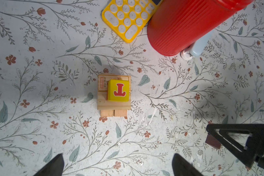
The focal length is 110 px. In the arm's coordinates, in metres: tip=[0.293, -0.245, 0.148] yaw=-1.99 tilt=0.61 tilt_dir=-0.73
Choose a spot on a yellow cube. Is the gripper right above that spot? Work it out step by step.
Yellow cube: at (118, 90)
Where the gripper would land: (102, 131)
Error right in the image ≈ 0.016 m
Error up in the image ≈ 0.067 m
Image right, in the arm's axes = (cos(yaw), sin(yaw)) = (cos(-1.99), sin(-1.99)) = (-0.407, -0.913)
Image up, in the arm's axes = (-sin(yaw), cos(yaw)) = (0.913, -0.407)
Move = error right × image right + error up × image up = 0.016 × (-0.407, -0.913) + 0.067 × (0.913, -0.407) = (0.055, -0.042) m
Target = tip + move = (0.293, -0.245) + (0.055, -0.042) = (0.348, -0.287) m
Length of the move = √(0.055² + (-0.042)²) = 0.069 m
Lined up (within 0.02 m)? 0.069 ≥ 0.02, so no
